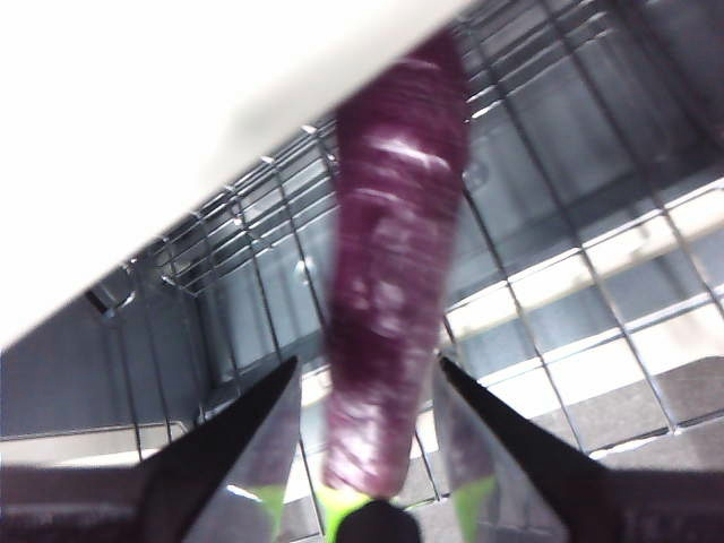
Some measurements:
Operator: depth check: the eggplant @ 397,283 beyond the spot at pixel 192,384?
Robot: no
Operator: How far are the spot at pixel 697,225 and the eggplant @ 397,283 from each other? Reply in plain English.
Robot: It comes to 11cm.
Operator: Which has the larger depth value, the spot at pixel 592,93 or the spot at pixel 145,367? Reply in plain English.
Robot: I think the spot at pixel 145,367.
